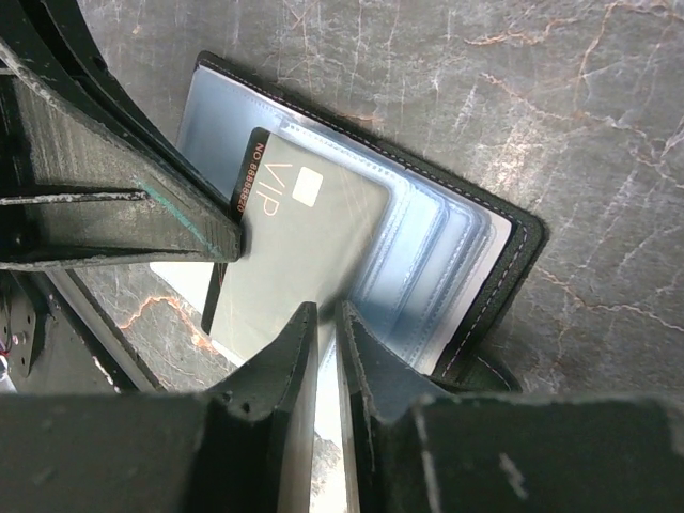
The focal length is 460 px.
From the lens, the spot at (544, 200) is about 12 centimeters away.
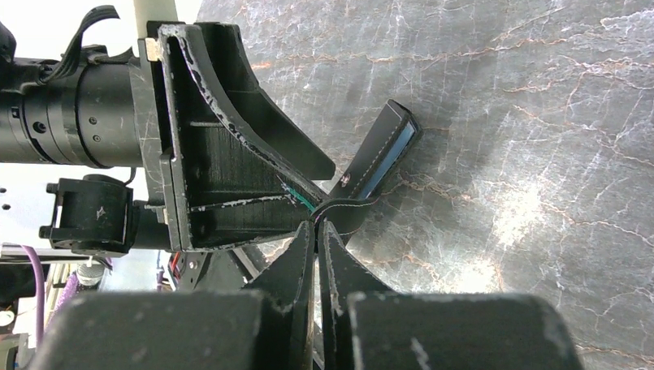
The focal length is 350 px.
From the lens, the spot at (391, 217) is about 24 centimeters away.
